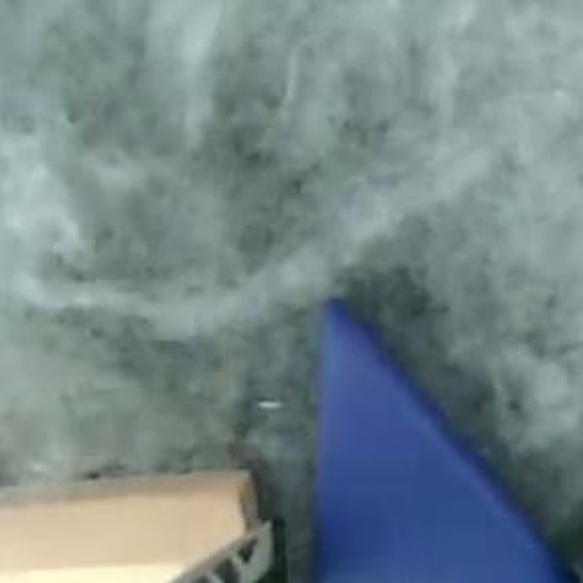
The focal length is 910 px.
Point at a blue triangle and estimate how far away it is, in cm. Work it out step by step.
Pixel: (407, 535)
Opposite edges: (318, 539), (549, 549)
Size in the image = √((549 − 318)² + (549 − 539)²) = 231 px
Actual size ≈ 2.9 cm
Depth = focal length × actual size ÷ size in the image = 910 × 2.9 ÷ 231 = 11.4 cm
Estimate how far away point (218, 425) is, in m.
0.115
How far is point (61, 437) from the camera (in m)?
0.118
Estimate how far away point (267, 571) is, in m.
0.110
